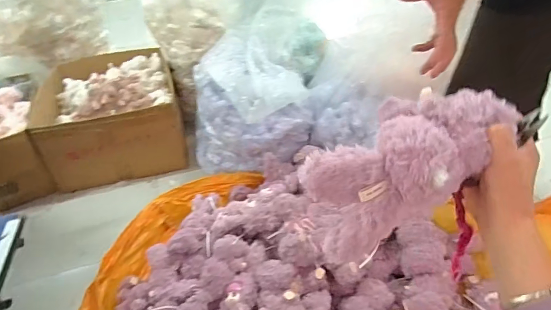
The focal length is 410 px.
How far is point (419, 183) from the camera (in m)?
0.39
